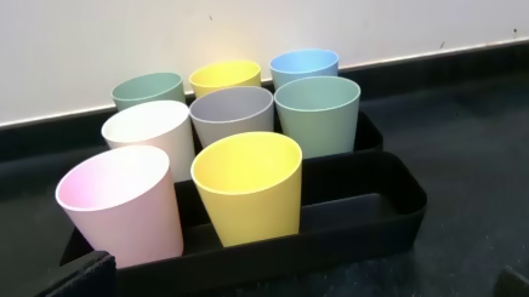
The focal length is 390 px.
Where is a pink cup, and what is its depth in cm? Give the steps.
Pixel: (123, 205)
Edges: (71, 218), (175, 197)
Apparent size = √((175 − 71)² + (218 − 197)²) = 106 px
True size ≈ 6.9 cm
Depth = focal length × true size / apparent size = 390 × 6.9 / 106 = 25.4 cm
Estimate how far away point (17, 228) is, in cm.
38.9
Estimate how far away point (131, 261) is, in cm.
27.9
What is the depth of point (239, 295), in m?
0.286
